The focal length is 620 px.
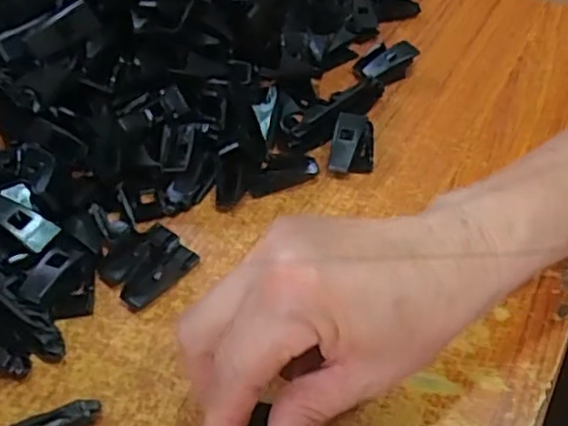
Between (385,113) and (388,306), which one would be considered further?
(385,113)

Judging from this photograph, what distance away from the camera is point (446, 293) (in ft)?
0.750

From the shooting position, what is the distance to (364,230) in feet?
0.802

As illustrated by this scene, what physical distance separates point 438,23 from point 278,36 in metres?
0.136

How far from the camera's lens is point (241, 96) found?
0.396 metres

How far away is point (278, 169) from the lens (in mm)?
376

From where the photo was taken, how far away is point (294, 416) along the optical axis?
0.248 m

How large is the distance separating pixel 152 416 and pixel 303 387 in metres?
0.082

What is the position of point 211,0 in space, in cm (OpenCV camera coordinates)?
(-4.6, -13.8, 41.0)

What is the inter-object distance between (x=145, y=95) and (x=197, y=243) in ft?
0.320

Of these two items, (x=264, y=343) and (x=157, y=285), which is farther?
(x=157, y=285)

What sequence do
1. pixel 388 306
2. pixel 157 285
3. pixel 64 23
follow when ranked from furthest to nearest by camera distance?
1. pixel 64 23
2. pixel 157 285
3. pixel 388 306

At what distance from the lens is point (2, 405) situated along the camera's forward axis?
303mm

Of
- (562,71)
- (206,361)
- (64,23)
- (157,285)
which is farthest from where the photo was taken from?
(562,71)

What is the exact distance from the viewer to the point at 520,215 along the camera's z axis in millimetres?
246

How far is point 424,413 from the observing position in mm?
276

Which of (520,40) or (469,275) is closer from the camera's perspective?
(469,275)

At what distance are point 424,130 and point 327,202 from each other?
0.285 ft

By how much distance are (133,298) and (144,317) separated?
0.014 metres

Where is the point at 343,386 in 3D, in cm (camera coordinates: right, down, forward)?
(2.4, 6.7, 23.9)

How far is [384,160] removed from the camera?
1.245 ft

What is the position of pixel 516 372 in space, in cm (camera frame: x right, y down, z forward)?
(11.0, 7.6, 28.4)

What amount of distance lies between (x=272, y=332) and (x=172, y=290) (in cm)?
12.3
